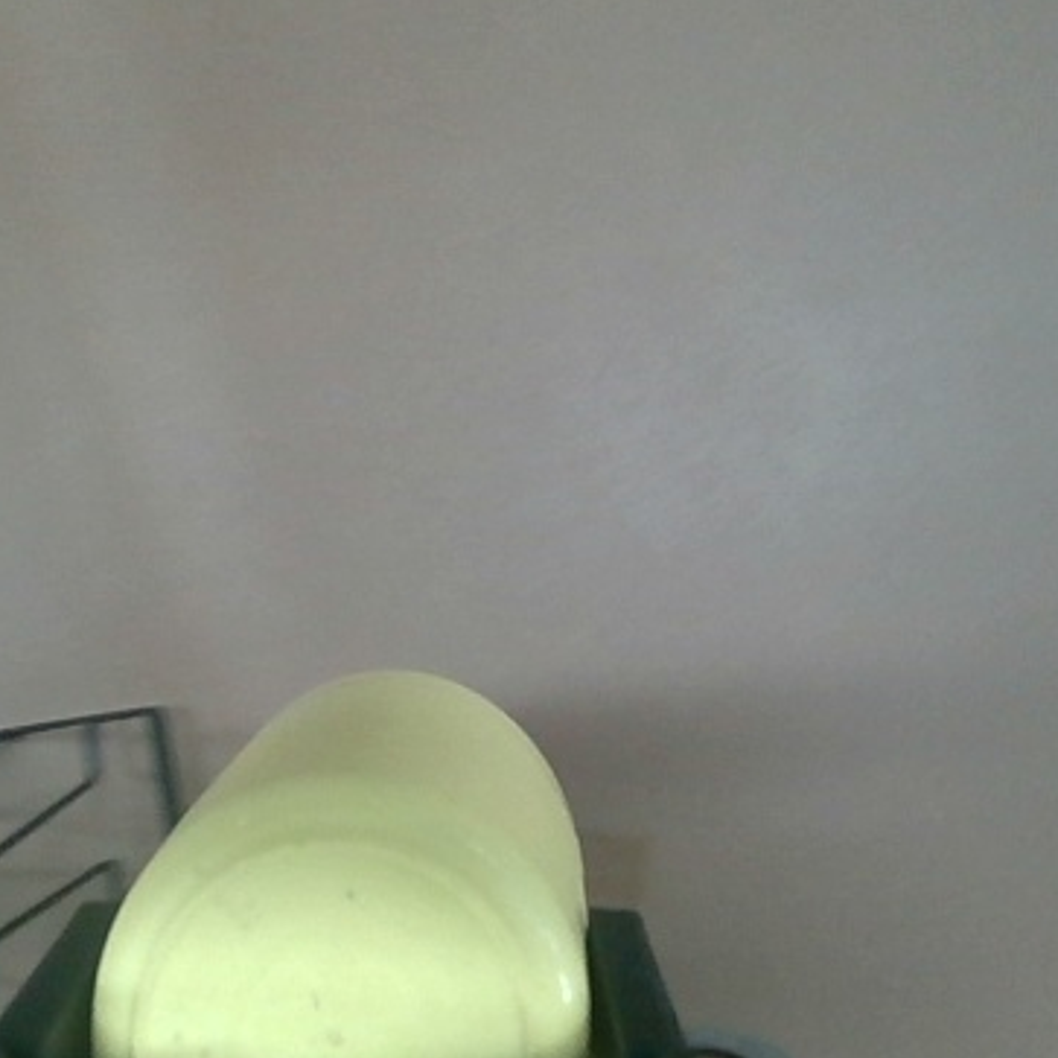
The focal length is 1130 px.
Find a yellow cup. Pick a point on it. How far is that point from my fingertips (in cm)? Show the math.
Where the fingertips would meet: pixel (367, 960), depth: about 16.4 cm
Yellow cup: pixel (339, 1018), depth: about 11.7 cm
Forward = object depth - fingertip depth = 11.7 - 16.4 = -4.7 cm
Right of the fingertips: about 0.0 cm
Down from the fingertips: about -1.1 cm
Total distance = sqrt(forward^2 + right^2 + down^2) = sqrt((-4.7)^2 + 0.0^2 + (-1.1)^2) = 4.8 cm
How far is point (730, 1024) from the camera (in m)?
0.382
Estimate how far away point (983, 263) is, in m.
0.369
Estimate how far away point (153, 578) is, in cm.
41.7
